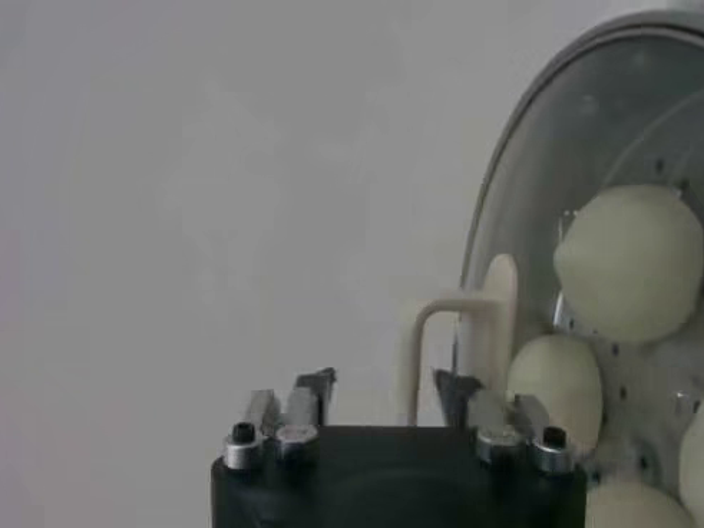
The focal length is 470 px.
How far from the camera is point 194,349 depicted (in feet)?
1.681

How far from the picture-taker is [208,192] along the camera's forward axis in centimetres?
49.6

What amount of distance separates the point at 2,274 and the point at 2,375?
107mm

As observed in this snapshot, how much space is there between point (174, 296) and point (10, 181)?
0.204 meters

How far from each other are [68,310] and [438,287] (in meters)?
0.395

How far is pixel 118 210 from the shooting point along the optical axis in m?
0.497

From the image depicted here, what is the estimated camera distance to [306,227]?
0.505 meters

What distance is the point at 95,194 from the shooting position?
496 mm

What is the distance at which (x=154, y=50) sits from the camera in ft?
1.594

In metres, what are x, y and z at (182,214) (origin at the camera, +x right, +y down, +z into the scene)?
(-0.176, -0.052, 0.498)

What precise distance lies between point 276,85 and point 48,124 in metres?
0.237

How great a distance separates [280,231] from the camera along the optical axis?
50.6cm

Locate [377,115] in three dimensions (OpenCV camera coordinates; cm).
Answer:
(2.7, -15.4, 49.1)

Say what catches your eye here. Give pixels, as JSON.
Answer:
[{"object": "cover", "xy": [595, 131]}]

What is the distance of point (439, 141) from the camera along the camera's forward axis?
49.3 centimetres
